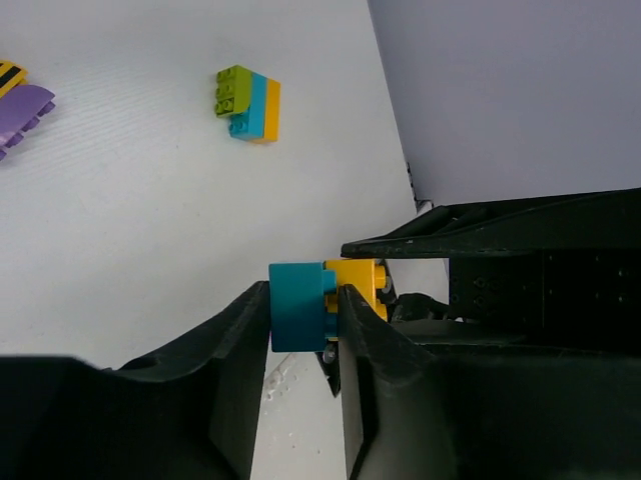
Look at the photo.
The point at (136, 27) lies at roughly thirty-three centimetres from the camera.
The point at (452, 250) lies at roughly fifteen centimetres from the camera.
The point at (161, 192) lies at roughly thirty-six centimetres from the camera.
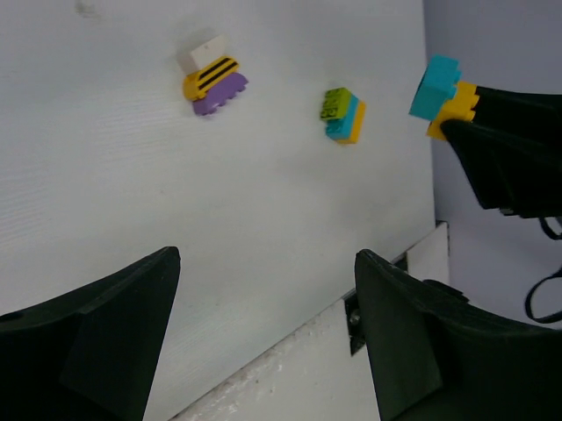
The point at (342, 391) lies at roughly sixty-two centimetres from the camera.
The point at (183, 193) lies at roughly thirty-eight centimetres from the camera.
The point at (391, 89) lies at roughly sixty-one centimetres from the camera.
